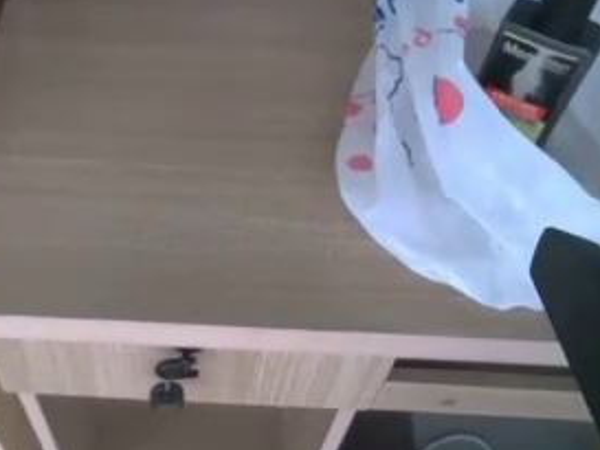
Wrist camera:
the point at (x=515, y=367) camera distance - 548 mm
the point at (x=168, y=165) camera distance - 506 mm
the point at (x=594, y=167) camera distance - 546 mm
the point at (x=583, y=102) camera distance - 584 mm
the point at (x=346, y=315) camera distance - 450 mm
